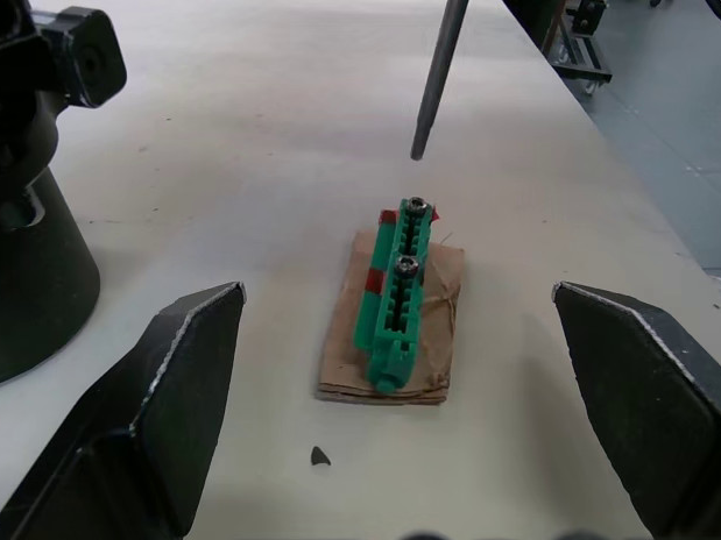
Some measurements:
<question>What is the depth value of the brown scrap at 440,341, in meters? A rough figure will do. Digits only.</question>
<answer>0.10</answer>
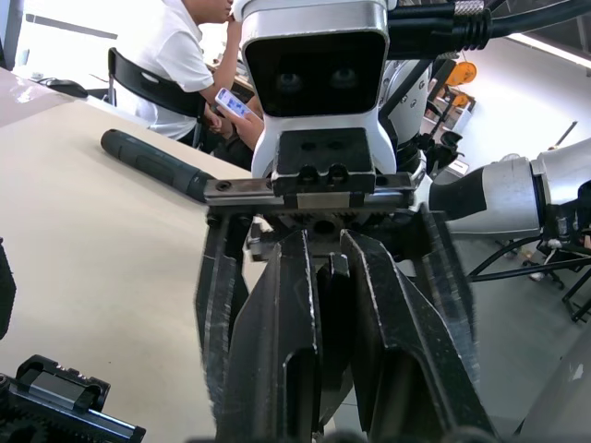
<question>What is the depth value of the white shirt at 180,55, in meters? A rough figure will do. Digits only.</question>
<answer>1.11</answer>
